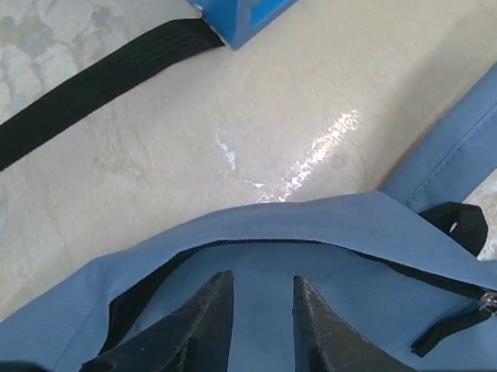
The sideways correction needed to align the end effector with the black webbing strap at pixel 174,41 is 7cm left.
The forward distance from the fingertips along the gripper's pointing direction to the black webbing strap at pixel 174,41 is 20cm.
